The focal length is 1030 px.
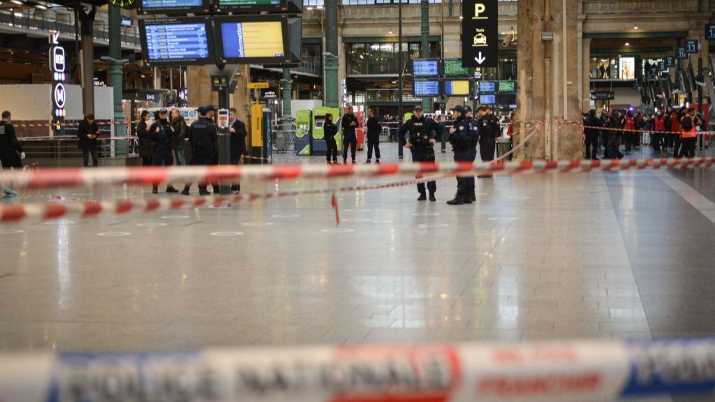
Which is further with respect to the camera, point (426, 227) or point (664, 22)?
point (664, 22)

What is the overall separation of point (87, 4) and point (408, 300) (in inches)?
1152

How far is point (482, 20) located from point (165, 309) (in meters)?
24.2

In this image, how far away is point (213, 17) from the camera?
60.7ft

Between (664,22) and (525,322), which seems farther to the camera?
(664,22)

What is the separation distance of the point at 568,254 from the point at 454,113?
7201 millimetres

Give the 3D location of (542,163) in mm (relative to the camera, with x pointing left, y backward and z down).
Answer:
(-1529, -8500, -308)

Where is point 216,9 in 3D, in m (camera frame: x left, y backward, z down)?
(2.54, -18.48, -3.44)

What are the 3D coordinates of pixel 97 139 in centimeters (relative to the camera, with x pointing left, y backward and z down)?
(736, -2916, -175)

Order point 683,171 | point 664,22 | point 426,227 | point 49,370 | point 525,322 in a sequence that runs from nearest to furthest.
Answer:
1. point 49,370
2. point 525,322
3. point 426,227
4. point 683,171
5. point 664,22

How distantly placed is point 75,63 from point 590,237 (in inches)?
1743

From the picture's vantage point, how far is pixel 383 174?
6.23m

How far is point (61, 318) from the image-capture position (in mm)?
7773

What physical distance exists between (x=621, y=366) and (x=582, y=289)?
615 centimetres

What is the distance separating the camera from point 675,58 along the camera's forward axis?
64188mm

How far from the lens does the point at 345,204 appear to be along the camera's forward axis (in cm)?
1775

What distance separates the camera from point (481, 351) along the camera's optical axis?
9.49 feet

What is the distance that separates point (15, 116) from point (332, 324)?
30.7 metres

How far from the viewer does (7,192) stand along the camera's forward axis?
779 inches

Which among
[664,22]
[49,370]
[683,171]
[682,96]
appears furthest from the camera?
[664,22]

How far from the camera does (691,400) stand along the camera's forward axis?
217 inches

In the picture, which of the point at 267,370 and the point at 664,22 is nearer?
the point at 267,370

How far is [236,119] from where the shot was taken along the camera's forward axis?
20984 mm
